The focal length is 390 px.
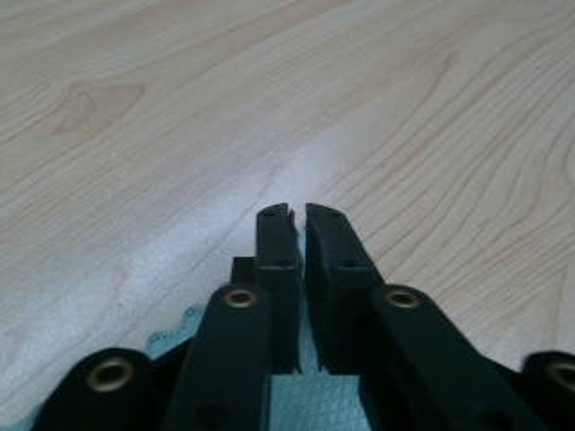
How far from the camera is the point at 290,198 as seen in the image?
144 mm

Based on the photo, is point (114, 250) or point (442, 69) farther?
point (442, 69)

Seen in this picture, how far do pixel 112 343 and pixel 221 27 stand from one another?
5.62 inches

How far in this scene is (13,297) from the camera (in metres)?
0.113

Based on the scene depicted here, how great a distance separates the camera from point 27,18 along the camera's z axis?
0.162 m

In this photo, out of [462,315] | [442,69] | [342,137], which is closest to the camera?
[462,315]

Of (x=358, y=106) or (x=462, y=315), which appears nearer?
(x=462, y=315)

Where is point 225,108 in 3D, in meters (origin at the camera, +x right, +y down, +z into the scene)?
(-0.025, -0.044, 0.158)

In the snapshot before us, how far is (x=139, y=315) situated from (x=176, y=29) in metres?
0.128

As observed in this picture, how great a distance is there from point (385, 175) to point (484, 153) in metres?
0.047

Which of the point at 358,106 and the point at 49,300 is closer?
the point at 49,300

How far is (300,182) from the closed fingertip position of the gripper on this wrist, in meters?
0.040

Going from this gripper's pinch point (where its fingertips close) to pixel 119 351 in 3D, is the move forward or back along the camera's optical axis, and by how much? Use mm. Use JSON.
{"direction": "back", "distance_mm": 53}

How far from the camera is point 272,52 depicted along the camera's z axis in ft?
0.576

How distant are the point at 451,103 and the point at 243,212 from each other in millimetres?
109

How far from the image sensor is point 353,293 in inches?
3.17

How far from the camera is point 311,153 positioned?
155 millimetres

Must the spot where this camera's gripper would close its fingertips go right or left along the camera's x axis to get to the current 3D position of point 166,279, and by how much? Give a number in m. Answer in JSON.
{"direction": "left", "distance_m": 0.040}

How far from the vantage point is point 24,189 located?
5.06 inches

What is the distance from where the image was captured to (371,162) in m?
0.157

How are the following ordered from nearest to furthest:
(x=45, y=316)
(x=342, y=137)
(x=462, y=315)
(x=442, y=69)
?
(x=45, y=316), (x=462, y=315), (x=342, y=137), (x=442, y=69)

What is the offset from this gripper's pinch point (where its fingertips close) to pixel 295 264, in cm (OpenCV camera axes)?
(0.0, 0.3, -3.2)

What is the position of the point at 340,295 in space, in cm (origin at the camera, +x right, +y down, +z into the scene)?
(1.1, 1.6, 8.0)

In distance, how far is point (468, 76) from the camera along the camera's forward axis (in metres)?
0.189

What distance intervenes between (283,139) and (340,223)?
0.219 feet

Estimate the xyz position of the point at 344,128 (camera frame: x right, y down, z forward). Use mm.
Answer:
(23, -36, 163)

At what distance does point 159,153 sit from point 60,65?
6.1cm
